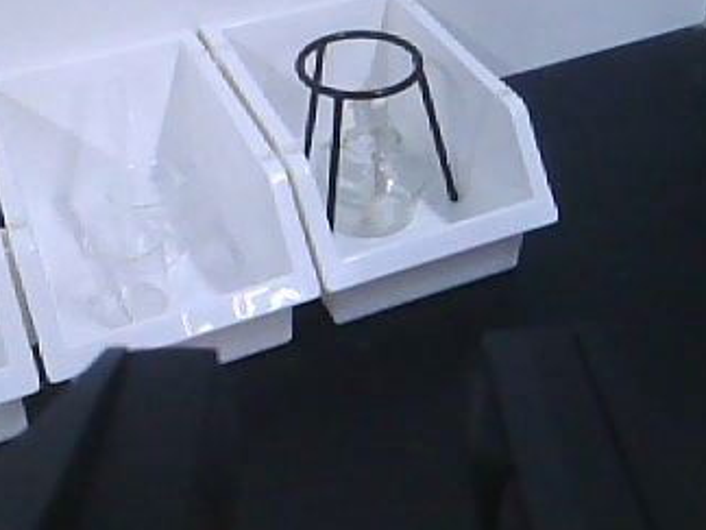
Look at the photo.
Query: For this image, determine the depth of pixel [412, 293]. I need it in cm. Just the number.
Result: 67.4
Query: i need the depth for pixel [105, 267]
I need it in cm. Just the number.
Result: 70.7
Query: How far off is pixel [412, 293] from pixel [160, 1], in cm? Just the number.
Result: 26.2
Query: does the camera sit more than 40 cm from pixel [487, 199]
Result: yes
